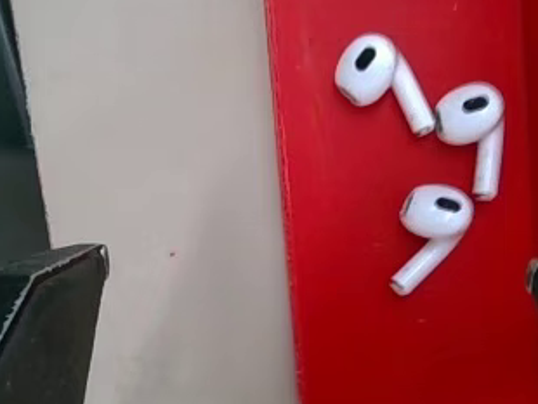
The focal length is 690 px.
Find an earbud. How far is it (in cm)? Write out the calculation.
Pixel: (372, 66)
Opposite edges: (347, 48), (430, 130)
Size in pixels = sqrt((430 - 347)^2 + (130 - 48)^2) = 117 px
Physical size: about 3.2 cm
Distance from the camera = focal length * physical size / size in pixels = 690 * 3.2 / 117 = 18.9 cm
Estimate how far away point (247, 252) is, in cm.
19.1
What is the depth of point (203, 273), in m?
0.191
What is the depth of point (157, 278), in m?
0.189
